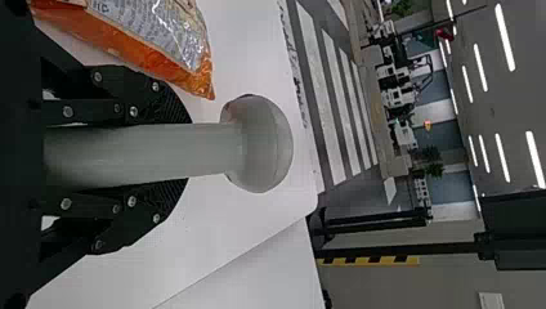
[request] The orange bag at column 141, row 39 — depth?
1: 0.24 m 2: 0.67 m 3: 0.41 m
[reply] 1
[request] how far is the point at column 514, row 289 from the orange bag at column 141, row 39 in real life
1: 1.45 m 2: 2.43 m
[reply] 2
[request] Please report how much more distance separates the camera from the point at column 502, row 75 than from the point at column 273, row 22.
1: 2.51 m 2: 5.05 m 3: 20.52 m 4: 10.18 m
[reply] 2
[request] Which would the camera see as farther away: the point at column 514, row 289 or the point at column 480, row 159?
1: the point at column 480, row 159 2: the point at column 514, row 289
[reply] 1
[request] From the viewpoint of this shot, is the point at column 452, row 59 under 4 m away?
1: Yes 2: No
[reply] 2
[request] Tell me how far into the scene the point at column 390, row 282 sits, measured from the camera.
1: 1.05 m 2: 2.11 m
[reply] 2
